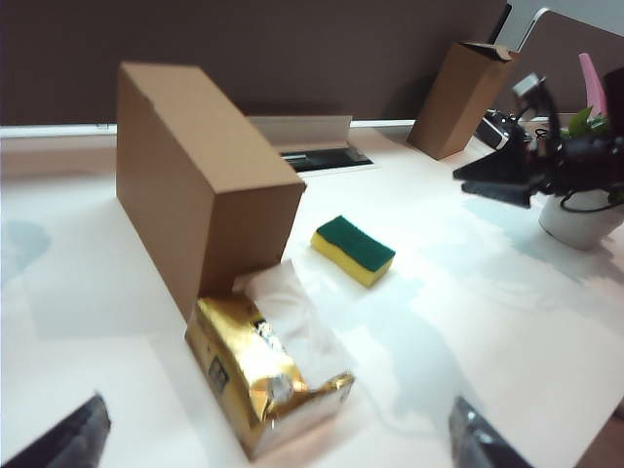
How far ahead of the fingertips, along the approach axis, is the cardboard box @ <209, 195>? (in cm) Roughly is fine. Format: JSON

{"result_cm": 26}

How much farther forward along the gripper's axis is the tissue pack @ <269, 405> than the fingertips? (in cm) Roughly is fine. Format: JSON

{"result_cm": 18}

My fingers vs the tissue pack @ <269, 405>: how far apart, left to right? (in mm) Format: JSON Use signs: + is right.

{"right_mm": -33}

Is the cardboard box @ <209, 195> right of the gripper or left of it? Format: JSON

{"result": "left"}

